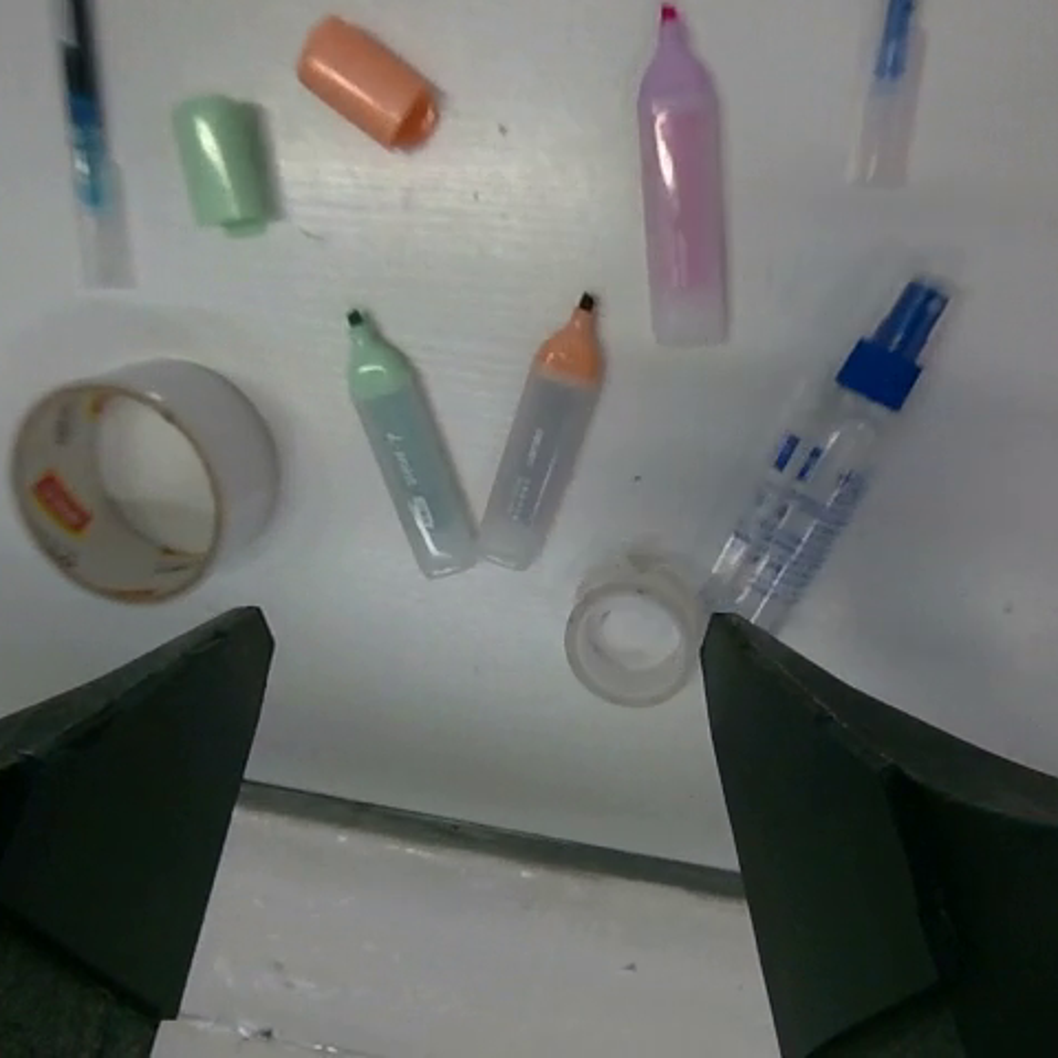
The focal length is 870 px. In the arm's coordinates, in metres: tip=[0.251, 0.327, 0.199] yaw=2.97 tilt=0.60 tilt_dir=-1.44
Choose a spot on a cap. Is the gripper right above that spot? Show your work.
Cap: at (880, 369)
Going straight down, the gripper lands at: (602, 435)
Offset right in the picture ~ 0.090 m
Offset up in the picture ~ 0.028 m
Picture right, in the arm's axes = (cos(yaw), sin(yaw)) = (cos(2.97), sin(2.97)) = (-0.985, 0.171)
Picture up, in the arm's axes = (-sin(yaw), cos(yaw)) = (-0.171, -0.985)
Move = offset right * picture right + offset up * picture up = 0.090 * (-0.985, 0.171) + 0.028 * (-0.171, -0.985) = (-0.093, -0.012) m
Target = tip + move = (0.251, 0.327) + (-0.093, -0.012) = (0.158, 0.315) m
Distance to move = sqrt((-0.093)**2 + (-0.012)**2) = 0.094 m
Lined up (within 0.02 m)? 0.094 >= 0.02, so no
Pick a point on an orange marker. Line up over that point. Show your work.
Orange marker: at (567, 373)
Going straight down, the gripper lands at: (602, 435)
Offset right in the picture ~ -0.012 m
Offset up in the picture ~ 0.022 m
Picture right, in the arm's axes = (cos(yaw), sin(yaw)) = (cos(2.97), sin(2.97)) = (-0.985, 0.171)
Picture up, in the arm's axes = (-sin(yaw), cos(yaw)) = (-0.171, -0.985)
Move = offset right * picture right + offset up * picture up = -0.012 * (-0.985, 0.171) + 0.022 * (-0.171, -0.985) = (0.008, -0.024) m
Target = tip + move = (0.251, 0.327) + (0.008, -0.024) = (0.259, 0.303) m
Distance to move = sqrt(0.008**2 + (-0.024)**2) = 0.025 m
Already lined up (within 0.02 m)? 0.025 >= 0.02, so no
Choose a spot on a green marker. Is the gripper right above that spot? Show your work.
Green marker: at (386, 391)
Going straight down, the gripper lands at: (602, 435)
Offset right in the picture ~ -0.076 m
Offset up in the picture ~ 0.015 m
Picture right, in the arm's axes = (cos(yaw), sin(yaw)) = (cos(2.97), sin(2.97)) = (-0.985, 0.171)
Picture up, in the arm's axes = (-sin(yaw), cos(yaw)) = (-0.171, -0.985)
Move = offset right * picture right + offset up * picture up = -0.076 * (-0.985, 0.171) + 0.015 * (-0.171, -0.985) = (0.072, -0.028) m
Target = tip + move = (0.251, 0.327) + (0.072, -0.028) = (0.323, 0.299) m
Distance to move = sqrt(0.072**2 + (-0.028)**2) = 0.077 m
Lined up (within 0.02 m)? 0.077 >= 0.02, so no
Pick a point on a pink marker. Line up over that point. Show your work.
Pink marker: at (679, 115)
Going straight down, the gripper lands at: (602, 435)
Offset right in the picture ~ 0.023 m
Offset up in the picture ~ 0.106 m
Picture right, in the arm's axes = (cos(yaw), sin(yaw)) = (cos(2.97), sin(2.97)) = (-0.985, 0.171)
Picture up, in the arm's axes = (-sin(yaw), cos(yaw)) = (-0.171, -0.985)
Move = offset right * picture right + offset up * picture up = 0.023 * (-0.985, 0.171) + 0.106 * (-0.171, -0.985) = (-0.041, -0.100) m
Target = tip + move = (0.251, 0.327) + (-0.041, -0.100) = (0.210, 0.227) m
Distance to move = sqrt((-0.041)**2 + (-0.100)**2) = 0.108 m
Already lined up (within 0.02 m)? 0.108 >= 0.02, so no
